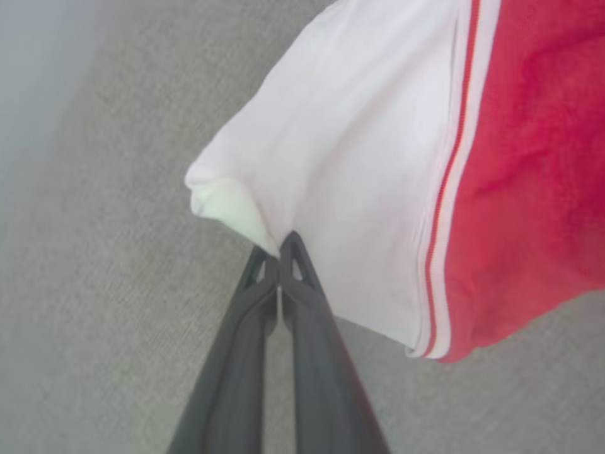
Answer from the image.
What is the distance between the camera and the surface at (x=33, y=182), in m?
0.196 meters
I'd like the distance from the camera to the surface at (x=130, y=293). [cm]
18.2 centimeters
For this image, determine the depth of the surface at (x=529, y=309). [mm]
153 millimeters
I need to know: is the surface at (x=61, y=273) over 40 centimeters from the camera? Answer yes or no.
no
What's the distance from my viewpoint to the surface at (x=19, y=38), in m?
0.251 meters
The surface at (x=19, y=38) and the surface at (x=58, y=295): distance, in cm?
24.2 centimeters
